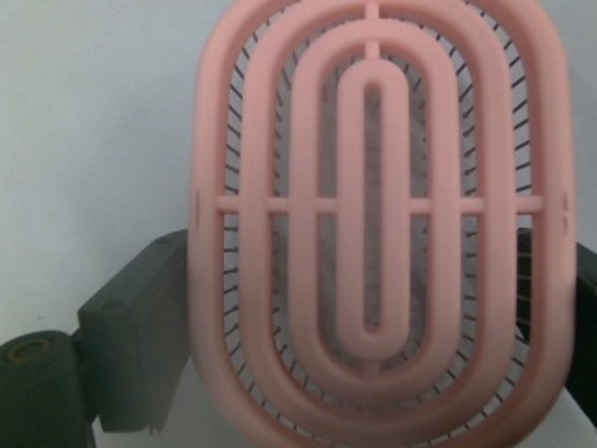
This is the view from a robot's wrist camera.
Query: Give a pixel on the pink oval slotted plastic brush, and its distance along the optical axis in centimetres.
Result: [381, 219], 7.2 centimeters
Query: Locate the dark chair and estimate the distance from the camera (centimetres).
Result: dark chair not visible
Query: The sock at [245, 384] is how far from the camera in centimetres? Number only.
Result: not in frame
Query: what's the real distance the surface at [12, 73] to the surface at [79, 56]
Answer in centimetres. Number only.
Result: 2.1
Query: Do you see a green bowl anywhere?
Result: no
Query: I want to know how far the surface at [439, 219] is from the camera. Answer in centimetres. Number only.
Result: 6.9
